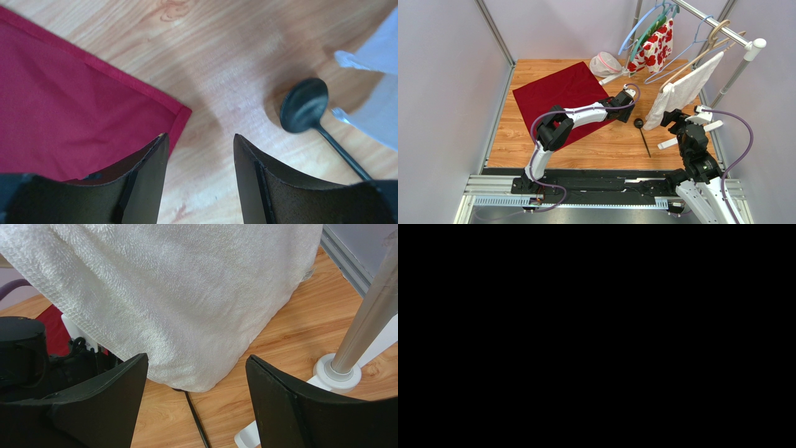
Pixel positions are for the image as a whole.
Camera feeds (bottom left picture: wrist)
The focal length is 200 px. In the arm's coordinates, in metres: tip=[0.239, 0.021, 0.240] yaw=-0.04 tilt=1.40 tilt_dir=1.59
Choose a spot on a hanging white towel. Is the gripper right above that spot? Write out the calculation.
Hanging white towel: pixel (178, 293)
Where the gripper would land: (239, 408)
Error right in the picture ≈ -0.015 m
Error up in the picture ≈ 0.062 m
Picture right, in the arm's axes = (cos(yaw), sin(yaw)) = (cos(-0.04), sin(-0.04)) = (0.999, -0.040)
Picture up, in the arm's axes = (-sin(yaw), cos(yaw)) = (0.040, 0.999)
Move = error right × picture right + error up × picture up = -0.015 × (0.999, -0.040) + 0.062 × (0.040, 0.999) = (-0.013, 0.063) m
Target = tip + move = (0.239, 0.021) + (-0.013, 0.063) = (0.226, 0.084) m
Length of the move = √((-0.013)² + 0.063²) = 0.064 m
Lined up (within 0.02 m)? 0.064 ≥ 0.02, so no
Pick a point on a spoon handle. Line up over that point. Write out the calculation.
Spoon handle: pixel (195, 420)
Where the gripper would land: (239, 408)
Error right in the picture ≈ -0.076 m
Error up in the picture ≈ -0.018 m
Picture right, in the arm's axes = (cos(yaw), sin(yaw)) = (cos(-0.04), sin(-0.04)) = (0.999, -0.040)
Picture up, in the arm's axes = (-sin(yaw), cos(yaw)) = (0.040, 0.999)
Move = error right × picture right + error up × picture up = -0.076 × (0.999, -0.040) + (-0.018) × (0.040, 0.999) = (-0.077, -0.015) m
Target = tip + move = (0.239, 0.021) + (-0.077, -0.015) = (0.162, 0.006) m
Length of the move = √((-0.077)² + (-0.015)²) = 0.078 m
Lined up before the move (within 0.02 m)? 0.078 ≥ 0.02, so no
